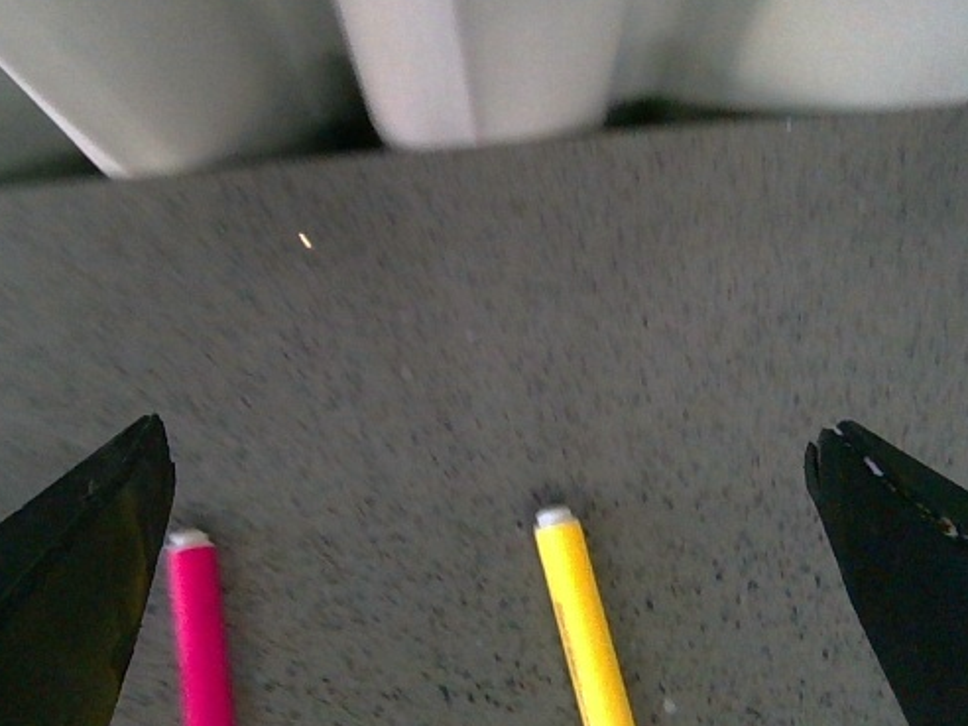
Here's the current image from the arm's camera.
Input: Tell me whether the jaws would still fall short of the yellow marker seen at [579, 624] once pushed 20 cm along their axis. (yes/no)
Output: No
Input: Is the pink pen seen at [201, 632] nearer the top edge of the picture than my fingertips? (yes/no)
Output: No
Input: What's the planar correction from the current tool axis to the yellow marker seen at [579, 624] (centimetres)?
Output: 4.5 cm to the right; 15.4 cm down
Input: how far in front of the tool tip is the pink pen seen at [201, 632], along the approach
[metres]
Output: 0.092 m
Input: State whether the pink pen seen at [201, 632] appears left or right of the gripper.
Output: Left
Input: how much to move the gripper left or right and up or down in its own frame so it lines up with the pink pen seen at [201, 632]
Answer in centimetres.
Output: 8.1 cm to the left; 17.2 cm down
